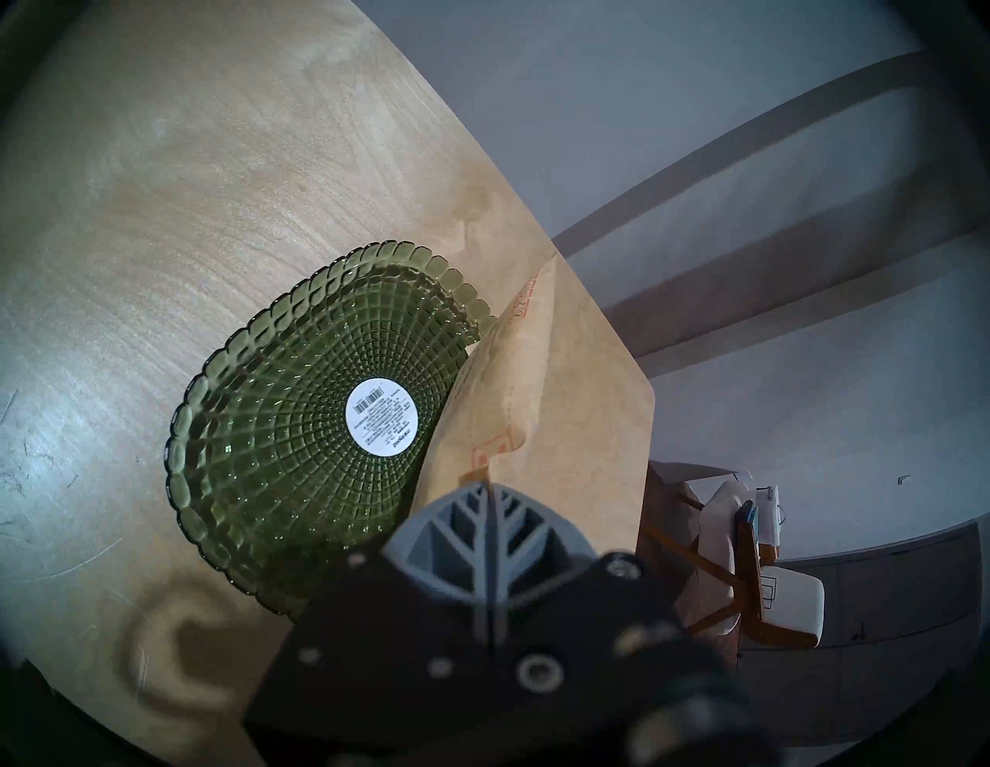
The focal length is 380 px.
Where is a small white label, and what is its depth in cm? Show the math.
Pixel: (383, 419)
Edges: (369, 379), (394, 455)
Span in the image = √((394 − 369)² + (455 − 379)²) = 80 px
Actual span ≈ 4.5 cm
Depth = focal length × actual span ÷ span in the image = 380 × 4.5 ÷ 80 = 21.4 cm
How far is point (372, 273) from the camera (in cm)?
21.4
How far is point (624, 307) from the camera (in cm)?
167.5
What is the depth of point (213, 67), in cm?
18.3
